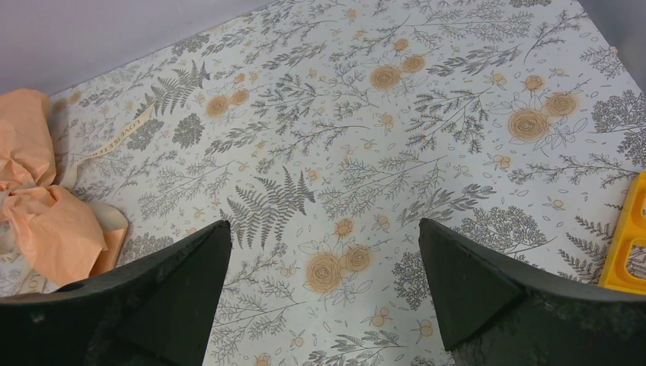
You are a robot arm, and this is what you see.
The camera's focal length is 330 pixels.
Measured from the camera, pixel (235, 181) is 18 inches away.
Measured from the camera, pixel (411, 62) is 17 inches away.
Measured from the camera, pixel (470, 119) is 15 inches away.
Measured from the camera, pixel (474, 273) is 4 inches away.
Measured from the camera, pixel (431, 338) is 12 inches away.
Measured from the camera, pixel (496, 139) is 14 inches away.
